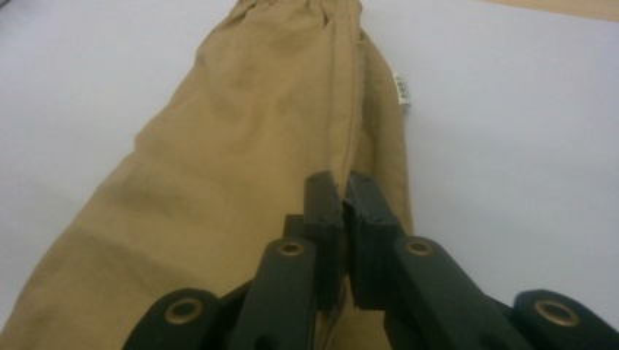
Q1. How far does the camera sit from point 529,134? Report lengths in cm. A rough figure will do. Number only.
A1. 20

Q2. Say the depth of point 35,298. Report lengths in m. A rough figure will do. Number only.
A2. 0.17

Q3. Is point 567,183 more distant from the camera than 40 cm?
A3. nope

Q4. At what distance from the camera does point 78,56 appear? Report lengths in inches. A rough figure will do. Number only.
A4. 11

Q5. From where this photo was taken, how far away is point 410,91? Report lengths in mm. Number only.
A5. 228

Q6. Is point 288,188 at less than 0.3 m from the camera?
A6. yep

